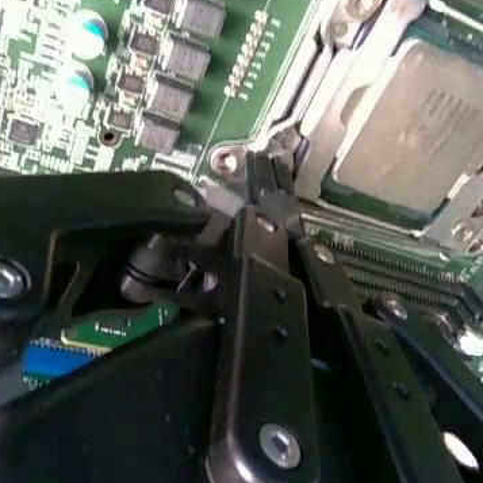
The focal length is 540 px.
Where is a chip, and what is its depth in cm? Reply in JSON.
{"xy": [200, 15], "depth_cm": 12.4}
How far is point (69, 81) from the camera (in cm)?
12.8
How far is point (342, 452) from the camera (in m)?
0.08
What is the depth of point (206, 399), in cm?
7.7
